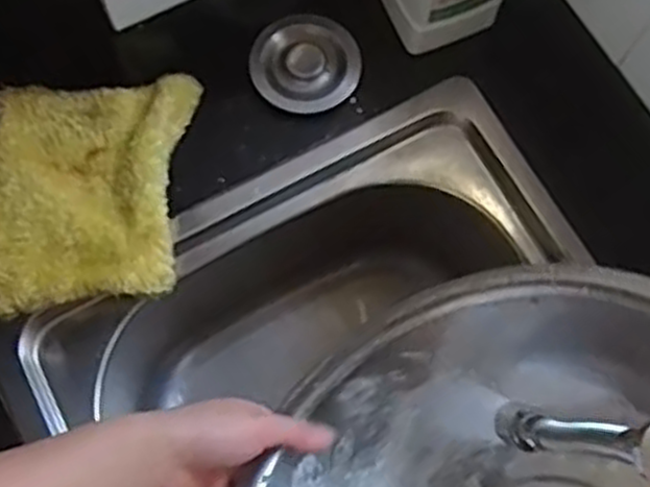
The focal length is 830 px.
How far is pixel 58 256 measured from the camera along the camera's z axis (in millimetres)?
578

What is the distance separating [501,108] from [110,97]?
30.4 cm

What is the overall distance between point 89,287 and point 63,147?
0.362ft

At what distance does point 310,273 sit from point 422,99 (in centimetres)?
20.0

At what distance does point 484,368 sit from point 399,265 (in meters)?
0.20

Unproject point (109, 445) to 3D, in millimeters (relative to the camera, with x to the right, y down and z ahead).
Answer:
(-122, 114, 475)

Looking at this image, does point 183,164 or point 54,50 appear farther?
point 54,50

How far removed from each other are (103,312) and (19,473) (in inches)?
7.48

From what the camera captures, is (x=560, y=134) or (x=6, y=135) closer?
(x=6, y=135)

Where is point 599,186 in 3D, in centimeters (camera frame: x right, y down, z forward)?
(22.5, -4.8, 68.4)

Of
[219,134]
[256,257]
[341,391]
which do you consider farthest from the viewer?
[256,257]

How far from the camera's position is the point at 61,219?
0.58 metres

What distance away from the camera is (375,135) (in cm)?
62.8

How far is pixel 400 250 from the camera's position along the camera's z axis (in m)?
0.76

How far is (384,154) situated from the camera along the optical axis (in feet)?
2.10

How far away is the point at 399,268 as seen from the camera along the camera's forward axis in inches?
30.05

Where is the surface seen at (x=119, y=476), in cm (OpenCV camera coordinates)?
(-11.6, 13.1, 47.6)

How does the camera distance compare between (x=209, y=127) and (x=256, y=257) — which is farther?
(x=256, y=257)

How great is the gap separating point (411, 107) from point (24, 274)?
307 millimetres

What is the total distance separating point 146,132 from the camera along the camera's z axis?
1.941ft

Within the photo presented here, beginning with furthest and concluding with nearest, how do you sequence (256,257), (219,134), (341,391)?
(256,257), (219,134), (341,391)

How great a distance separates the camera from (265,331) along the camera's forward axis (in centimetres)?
75.4

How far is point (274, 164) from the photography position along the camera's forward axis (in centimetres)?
61.9
